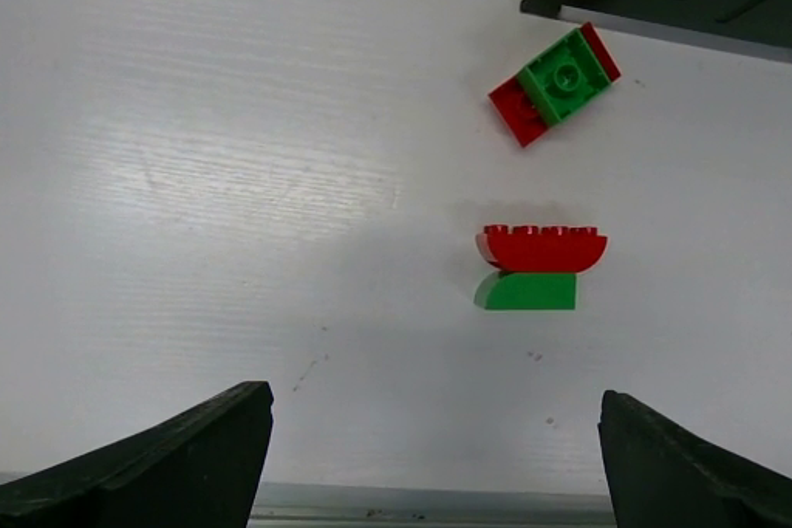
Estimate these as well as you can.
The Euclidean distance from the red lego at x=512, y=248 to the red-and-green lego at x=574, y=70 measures 3 inches.
